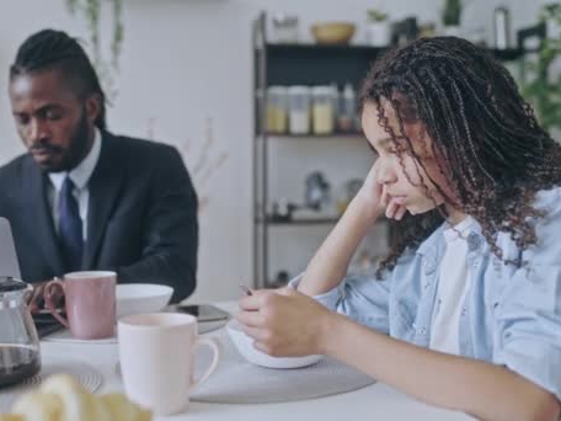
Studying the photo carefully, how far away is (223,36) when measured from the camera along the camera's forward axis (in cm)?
335

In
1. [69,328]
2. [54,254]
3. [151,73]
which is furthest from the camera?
[151,73]

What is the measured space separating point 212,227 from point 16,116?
169 centimetres

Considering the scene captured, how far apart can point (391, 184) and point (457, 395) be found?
1.01 ft

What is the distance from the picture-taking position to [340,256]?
114cm

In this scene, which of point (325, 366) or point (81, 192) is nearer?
point (325, 366)

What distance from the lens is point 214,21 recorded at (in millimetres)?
3330

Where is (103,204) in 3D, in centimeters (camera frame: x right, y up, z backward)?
(-41, 1, -180)

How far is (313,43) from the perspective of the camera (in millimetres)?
3262

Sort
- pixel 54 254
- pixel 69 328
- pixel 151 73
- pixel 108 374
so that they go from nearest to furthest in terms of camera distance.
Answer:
pixel 108 374, pixel 69 328, pixel 54 254, pixel 151 73

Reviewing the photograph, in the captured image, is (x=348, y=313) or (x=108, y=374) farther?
(x=348, y=313)

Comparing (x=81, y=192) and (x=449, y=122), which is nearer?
(x=449, y=122)

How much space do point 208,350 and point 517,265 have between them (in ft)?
1.31

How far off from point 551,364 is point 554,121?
231 cm

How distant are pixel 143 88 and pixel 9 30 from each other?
576mm

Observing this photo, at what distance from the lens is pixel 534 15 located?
3.44 meters

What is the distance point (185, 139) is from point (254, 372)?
2477 mm

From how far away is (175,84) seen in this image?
330cm

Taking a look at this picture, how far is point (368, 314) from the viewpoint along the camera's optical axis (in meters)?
1.17

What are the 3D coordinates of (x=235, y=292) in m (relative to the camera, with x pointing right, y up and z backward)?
(-0.20, -0.37, -3.51)

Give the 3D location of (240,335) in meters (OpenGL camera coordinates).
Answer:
(-0.05, -0.15, -0.95)

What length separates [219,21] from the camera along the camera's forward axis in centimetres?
334

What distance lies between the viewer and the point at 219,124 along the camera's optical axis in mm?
3350
